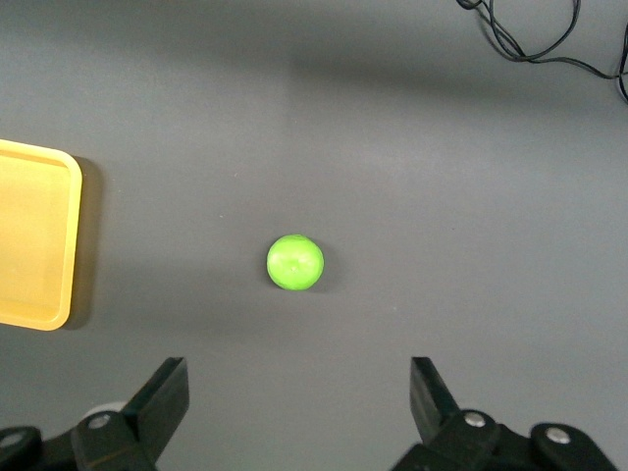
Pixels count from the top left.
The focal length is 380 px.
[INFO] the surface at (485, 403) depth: 0.59 m.
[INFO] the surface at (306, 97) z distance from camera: 0.53 m.
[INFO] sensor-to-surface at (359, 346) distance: 0.58 m.
